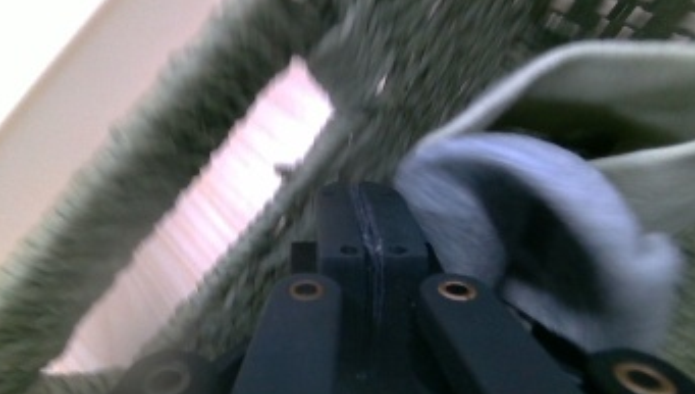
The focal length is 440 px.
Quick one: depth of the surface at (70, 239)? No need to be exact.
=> about 6cm
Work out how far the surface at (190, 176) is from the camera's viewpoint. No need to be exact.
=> about 7cm
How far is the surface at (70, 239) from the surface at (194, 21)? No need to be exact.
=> about 13cm
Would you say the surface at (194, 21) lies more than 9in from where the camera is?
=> nope
